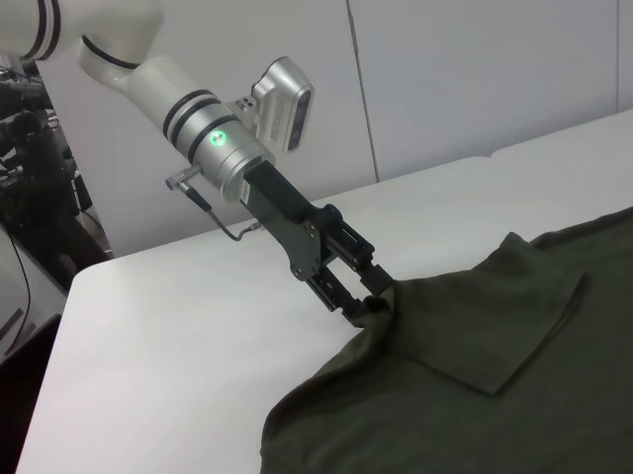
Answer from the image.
Query: How far is the spot at pixel (401, 73) from where the picture was taken, in cm? Format: JSON
Result: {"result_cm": 84.6}
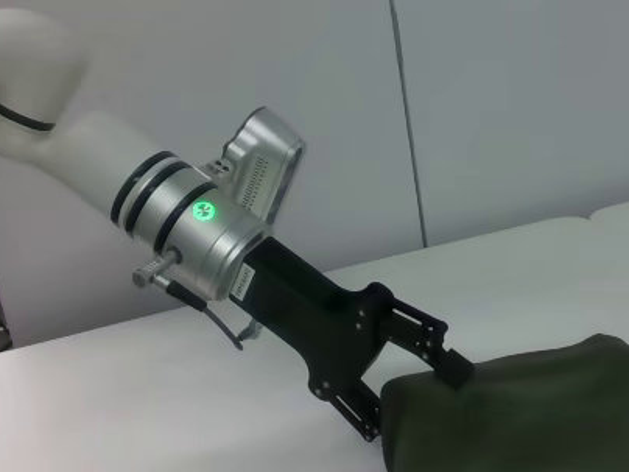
Query: How far is the spot at pixel (319, 373) from where the picture was taken, in cm? Format: JSON
Result: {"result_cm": 56.8}
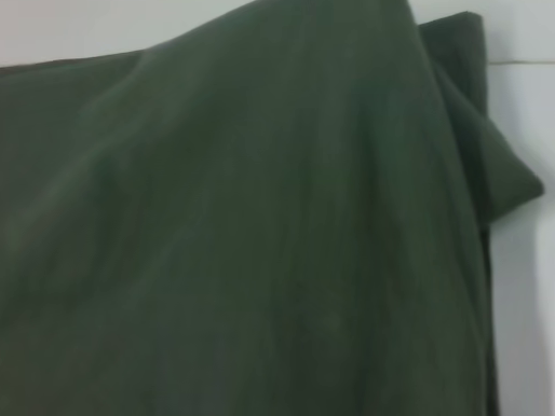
Query: How far is the spot at pixel (437, 306) from where the picture was taken, in cm? Format: JSON
Result: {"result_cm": 22.5}
